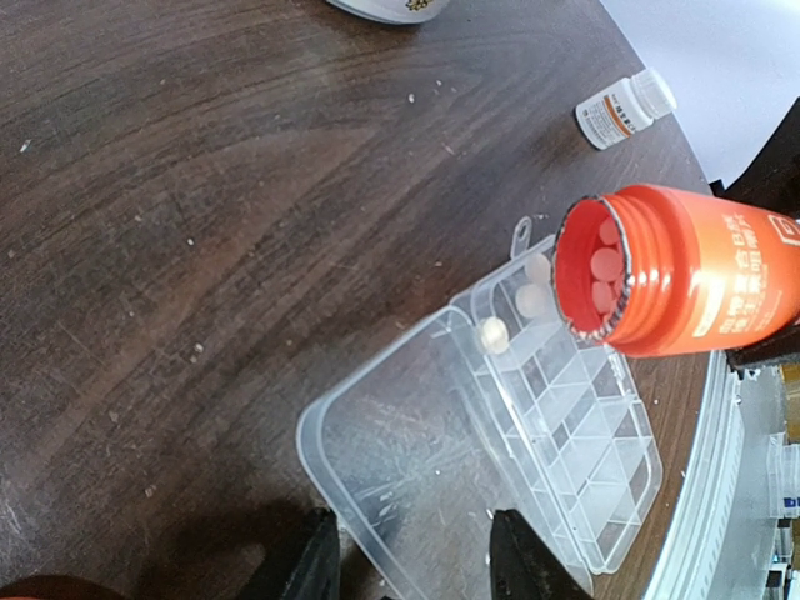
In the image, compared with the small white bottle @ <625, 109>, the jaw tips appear lower.
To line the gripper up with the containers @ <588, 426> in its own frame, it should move 70 mm to the right and 21 mm down.
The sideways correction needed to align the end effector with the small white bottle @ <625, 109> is 120 mm to the right.
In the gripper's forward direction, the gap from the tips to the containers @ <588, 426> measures 62 mm.
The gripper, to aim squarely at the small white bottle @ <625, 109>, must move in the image up.
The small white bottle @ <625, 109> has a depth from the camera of 202 mm.
